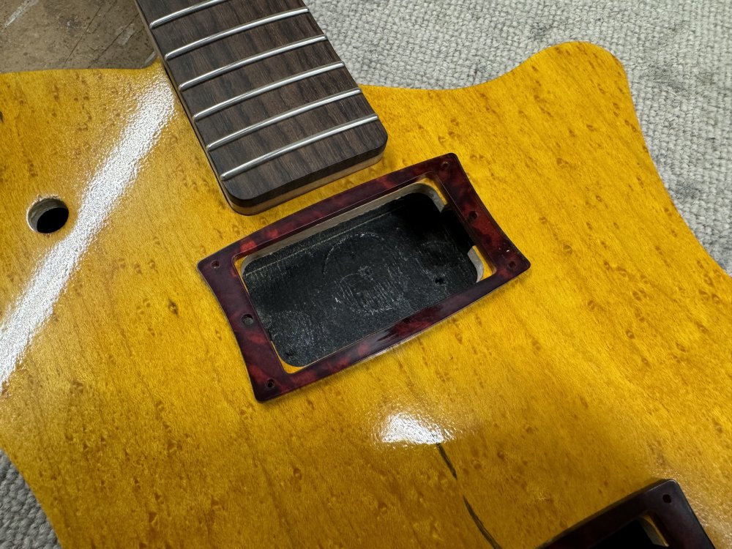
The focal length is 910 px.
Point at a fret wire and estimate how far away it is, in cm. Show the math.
Position in the image: (297, 145)
Edges: (221, 176), (376, 116)
Size in pixels = √((376 − 221)² + (176 − 116)²) = 166 px
Real size ≈ 5.3 cm
Depth = focal length × real size / size in pixels = 910 × 5.3 / 166 = 29.1 cm
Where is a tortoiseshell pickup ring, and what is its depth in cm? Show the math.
Position in the image: (389, 336)
Edges: (233, 330), (491, 216)
Size in pixels = √((491 − 233)² + (330 − 216)²) = 282 px
Real size ≈ 8.8 cm
Depth = focal length × real size / size in pixels = 910 × 8.8 / 282 = 28.4 cm
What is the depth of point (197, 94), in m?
0.292
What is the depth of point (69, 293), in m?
0.280
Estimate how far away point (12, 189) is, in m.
0.289
